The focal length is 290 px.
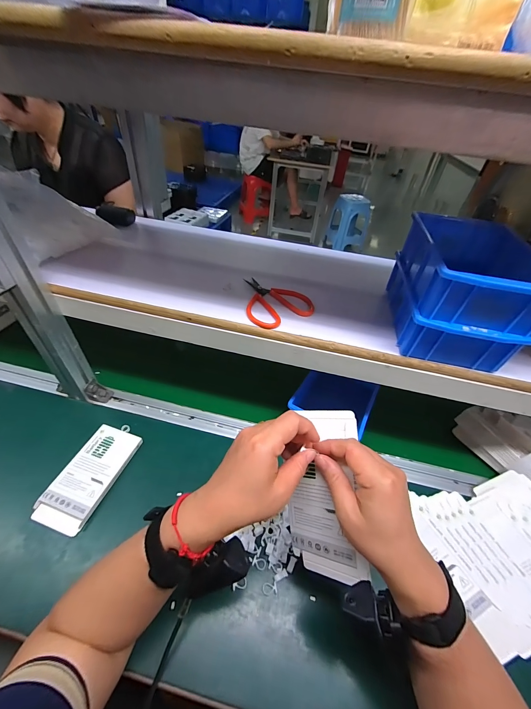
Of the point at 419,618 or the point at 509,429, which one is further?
the point at 509,429

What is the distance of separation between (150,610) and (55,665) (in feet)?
0.256

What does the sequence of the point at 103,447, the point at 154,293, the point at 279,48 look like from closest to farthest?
the point at 279,48 < the point at 103,447 < the point at 154,293

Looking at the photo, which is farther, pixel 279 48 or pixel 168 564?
pixel 168 564

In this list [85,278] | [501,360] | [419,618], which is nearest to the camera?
[419,618]

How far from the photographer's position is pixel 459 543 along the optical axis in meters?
0.411

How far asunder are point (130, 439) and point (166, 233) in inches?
17.29

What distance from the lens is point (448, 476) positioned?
0.504m

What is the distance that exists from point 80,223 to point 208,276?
0.977 ft

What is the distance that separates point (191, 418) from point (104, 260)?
35.2cm

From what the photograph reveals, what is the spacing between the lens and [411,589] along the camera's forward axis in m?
0.235

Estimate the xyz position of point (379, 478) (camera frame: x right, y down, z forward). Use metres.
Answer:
(0.098, 0.107, 0.247)

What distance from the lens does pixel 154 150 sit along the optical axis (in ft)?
1.902

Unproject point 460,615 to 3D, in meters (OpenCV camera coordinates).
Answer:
(0.166, 0.222, 0.244)

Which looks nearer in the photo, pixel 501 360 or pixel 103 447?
pixel 501 360

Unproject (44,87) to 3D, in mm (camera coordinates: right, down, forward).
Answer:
(-285, -345, 370)

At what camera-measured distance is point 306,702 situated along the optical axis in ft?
0.993

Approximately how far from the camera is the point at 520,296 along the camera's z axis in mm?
287

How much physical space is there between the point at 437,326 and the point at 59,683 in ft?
1.561

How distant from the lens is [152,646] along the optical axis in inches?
12.57

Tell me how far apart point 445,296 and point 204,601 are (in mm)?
454

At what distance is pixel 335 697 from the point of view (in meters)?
0.308

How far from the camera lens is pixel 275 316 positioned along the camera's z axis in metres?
0.405
